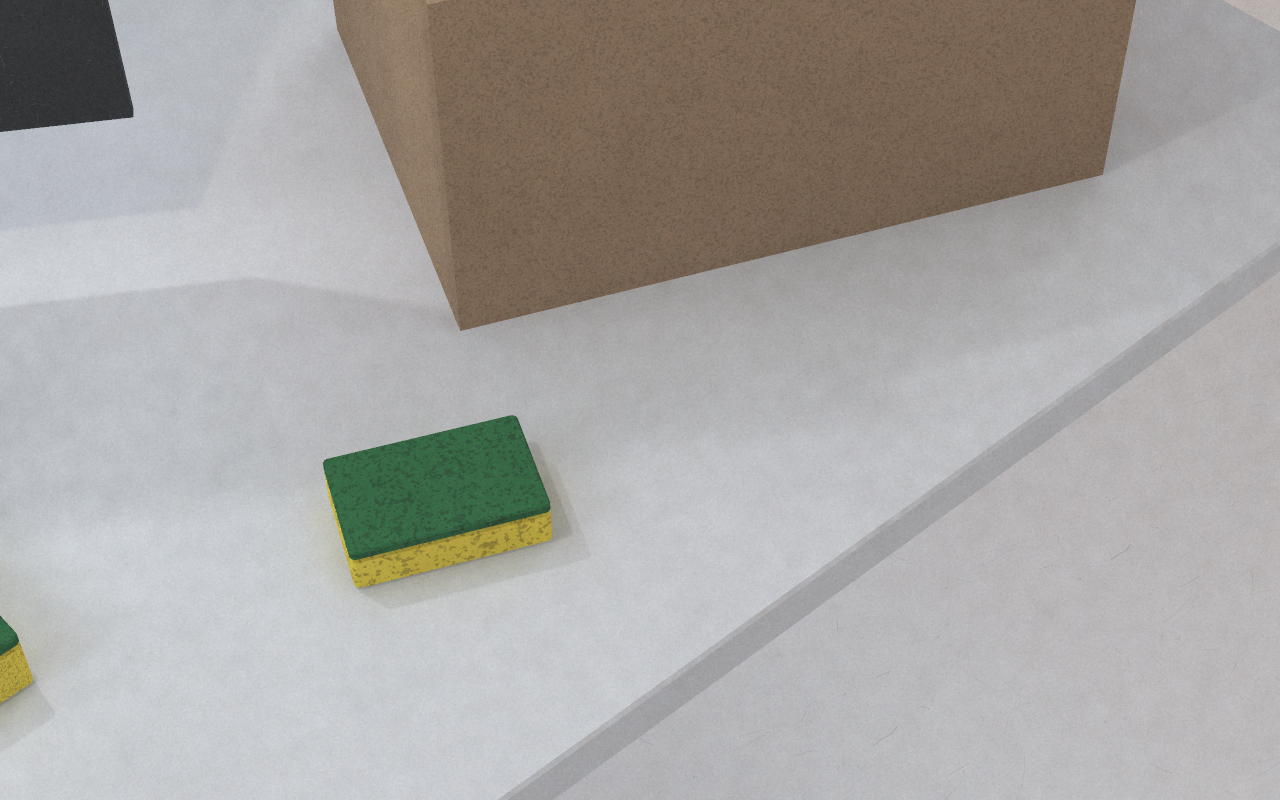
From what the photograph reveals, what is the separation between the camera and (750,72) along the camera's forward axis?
3.649 ft

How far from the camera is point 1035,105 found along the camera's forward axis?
1200 millimetres

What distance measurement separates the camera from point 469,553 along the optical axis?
41.39 inches

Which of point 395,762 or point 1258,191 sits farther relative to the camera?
point 1258,191

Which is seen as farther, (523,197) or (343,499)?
(523,197)

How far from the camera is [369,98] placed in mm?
1301

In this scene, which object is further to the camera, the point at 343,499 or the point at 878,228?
the point at 878,228

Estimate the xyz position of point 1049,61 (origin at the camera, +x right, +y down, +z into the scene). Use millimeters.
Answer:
(230, -190, 1179)

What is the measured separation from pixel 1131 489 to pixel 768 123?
102.3 cm

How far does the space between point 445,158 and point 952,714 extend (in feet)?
3.145

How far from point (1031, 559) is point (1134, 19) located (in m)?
0.740

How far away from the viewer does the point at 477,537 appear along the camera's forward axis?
3.428ft

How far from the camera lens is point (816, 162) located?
117.4 cm

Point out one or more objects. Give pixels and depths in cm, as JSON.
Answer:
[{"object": "sponge", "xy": [437, 500], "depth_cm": 104.8}]

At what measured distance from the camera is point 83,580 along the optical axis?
105.2cm

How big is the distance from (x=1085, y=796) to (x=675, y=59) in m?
0.957

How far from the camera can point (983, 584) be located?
6.458 feet

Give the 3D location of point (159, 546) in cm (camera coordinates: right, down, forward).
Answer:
(-24.4, 7.4, 106.7)
